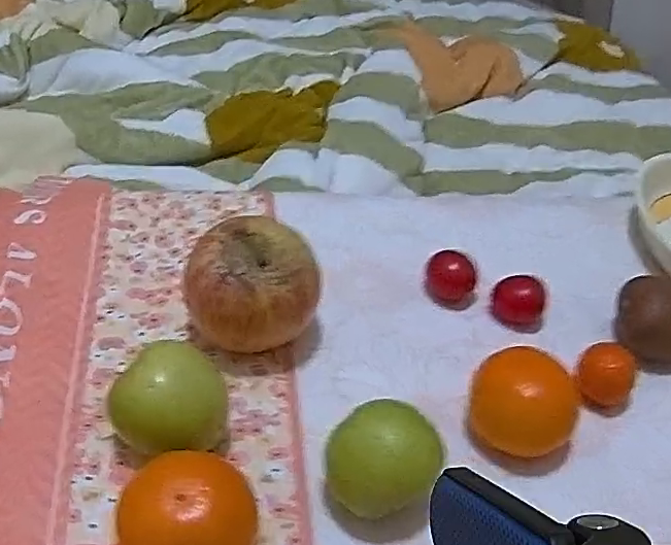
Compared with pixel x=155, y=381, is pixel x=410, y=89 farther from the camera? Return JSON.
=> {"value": true}
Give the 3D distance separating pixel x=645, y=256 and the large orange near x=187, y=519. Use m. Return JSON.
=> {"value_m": 0.39}
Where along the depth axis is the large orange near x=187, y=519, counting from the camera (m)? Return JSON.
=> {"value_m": 0.28}
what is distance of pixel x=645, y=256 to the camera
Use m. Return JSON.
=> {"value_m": 0.53}
